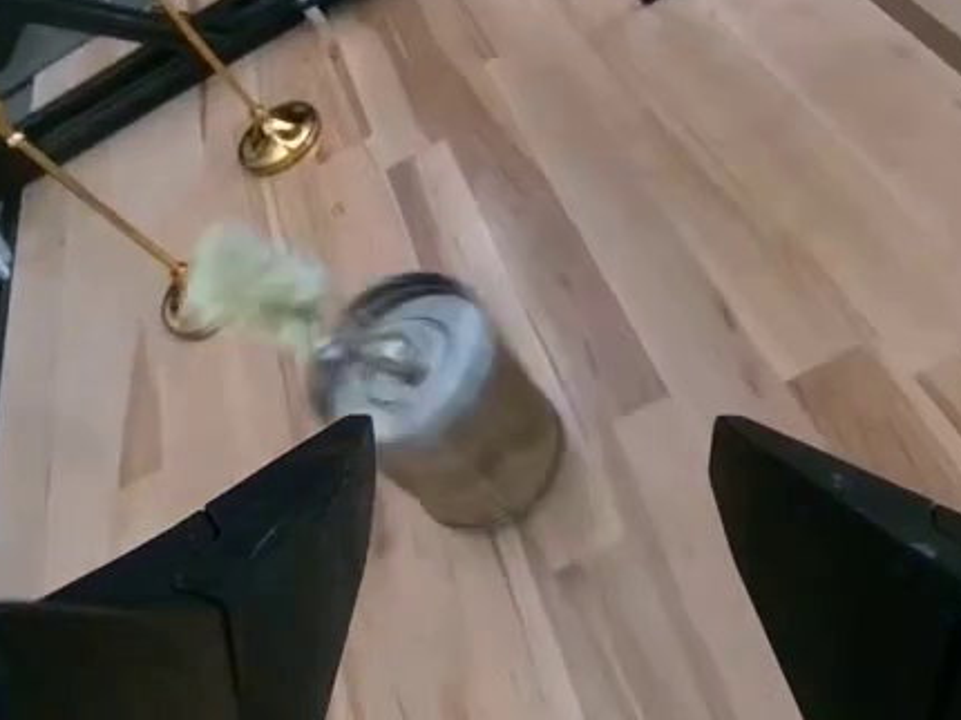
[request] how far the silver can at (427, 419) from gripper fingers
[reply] 15.2 cm
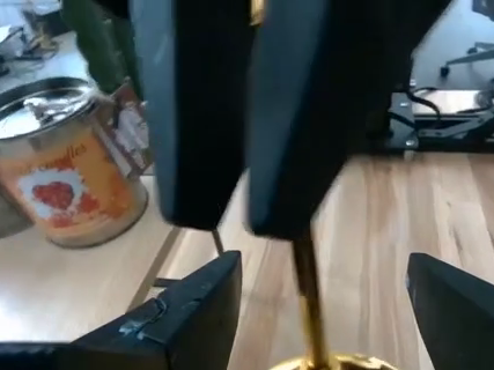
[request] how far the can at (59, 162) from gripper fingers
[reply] 18.6 cm
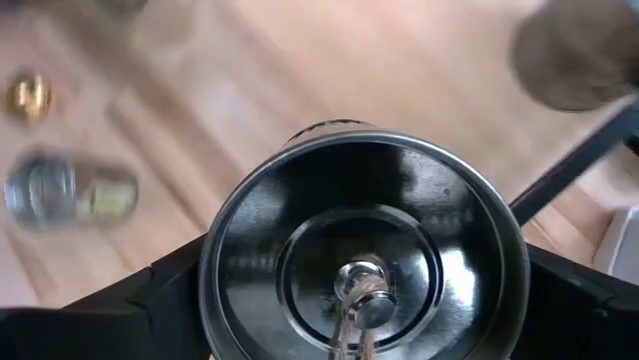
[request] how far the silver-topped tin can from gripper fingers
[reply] 2.6 cm
